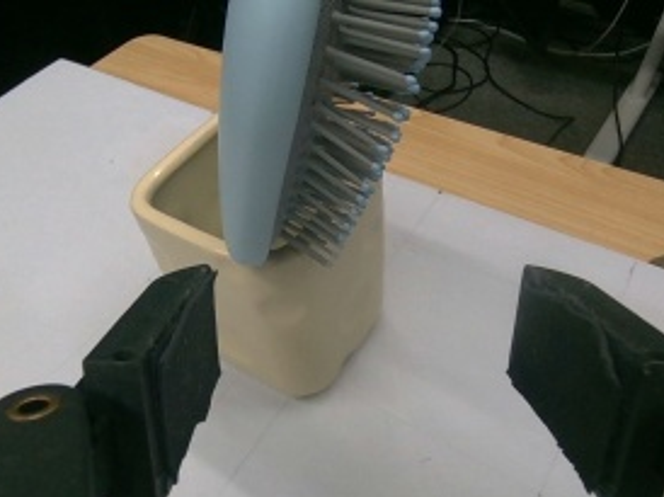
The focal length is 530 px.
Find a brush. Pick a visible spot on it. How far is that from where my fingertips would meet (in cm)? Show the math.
Where the fingertips would meet: pixel (365, 321), depth ≈ 11.2 cm
Brush: pixel (323, 54), depth ≈ 12.2 cm
Ahead = object depth - fingertip depth = 12.2 - 11.2 = 1.0 cm
Right of the fingertips ≈ -0.9 cm
Down from the fingertips ≈ -6.1 cm
Total distance = √(ahead² + right² + down²) = √(1.0² + (-0.9)² + (-6.1)²) = 6.2 cm
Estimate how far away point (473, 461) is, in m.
0.236
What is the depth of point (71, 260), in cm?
33.7
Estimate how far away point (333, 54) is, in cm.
12.3
